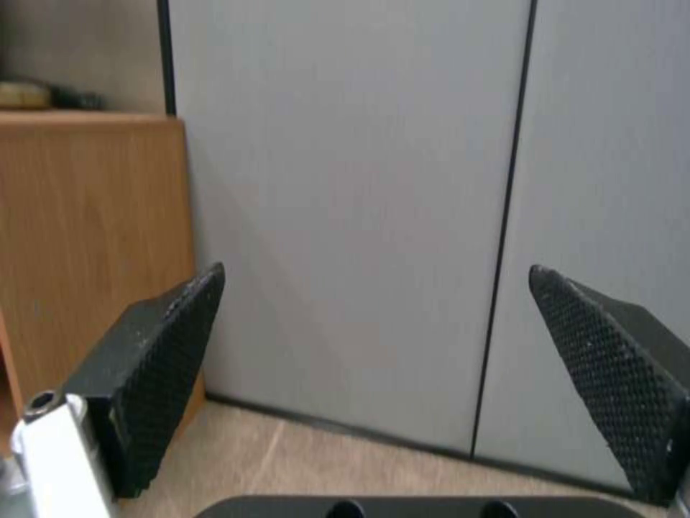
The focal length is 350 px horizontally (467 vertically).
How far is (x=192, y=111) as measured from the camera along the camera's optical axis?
543mm

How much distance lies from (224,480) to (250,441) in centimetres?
6.9

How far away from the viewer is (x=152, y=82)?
0.549m

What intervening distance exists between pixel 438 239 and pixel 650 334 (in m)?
0.432

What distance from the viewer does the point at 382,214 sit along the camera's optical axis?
1.694ft

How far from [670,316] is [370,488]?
18.53 inches

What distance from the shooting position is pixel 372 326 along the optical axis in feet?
1.864

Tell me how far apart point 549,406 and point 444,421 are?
0.160m

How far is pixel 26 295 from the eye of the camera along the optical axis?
35.3 centimetres

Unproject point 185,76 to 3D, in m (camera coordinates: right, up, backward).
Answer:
(-0.244, 0.208, -0.531)

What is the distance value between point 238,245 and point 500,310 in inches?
16.48

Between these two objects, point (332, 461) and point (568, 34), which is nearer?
point (568, 34)

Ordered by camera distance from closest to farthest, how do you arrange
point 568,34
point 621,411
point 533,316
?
point 621,411 < point 568,34 < point 533,316

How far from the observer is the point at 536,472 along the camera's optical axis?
22.66 inches

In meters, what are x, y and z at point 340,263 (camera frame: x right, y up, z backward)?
(-0.008, -0.006, -0.553)

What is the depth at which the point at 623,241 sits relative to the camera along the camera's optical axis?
450 millimetres

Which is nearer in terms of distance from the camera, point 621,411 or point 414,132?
point 621,411

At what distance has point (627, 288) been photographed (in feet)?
1.525

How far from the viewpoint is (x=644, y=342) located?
7.9 cm

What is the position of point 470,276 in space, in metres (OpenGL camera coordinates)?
(0.182, -0.020, -0.510)

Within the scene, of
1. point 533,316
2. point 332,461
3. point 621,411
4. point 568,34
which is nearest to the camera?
point 621,411

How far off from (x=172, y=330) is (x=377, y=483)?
0.579 metres

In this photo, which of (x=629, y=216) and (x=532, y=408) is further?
(x=532, y=408)
